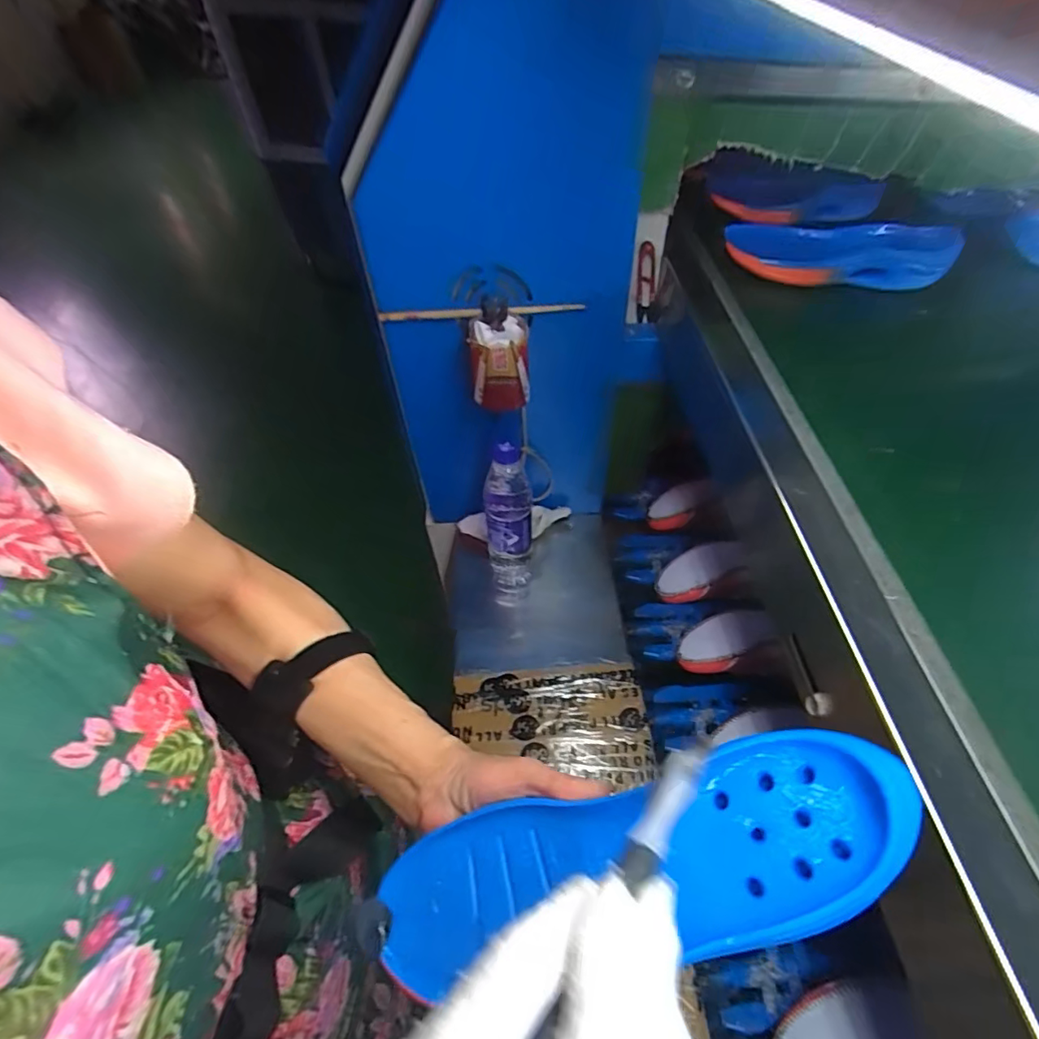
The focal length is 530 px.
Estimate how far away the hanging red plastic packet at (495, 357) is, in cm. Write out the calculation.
Edge pixels: (509, 312), (516, 410)
Actual size ≈ 11.2 cm
Size in the image = sqrt((516 - 509)^2 + (410 - 312)^2) = 98 px
Depth = focal length * actual size / size in the image = 530 * 11.2 / 98 = 60.6 cm
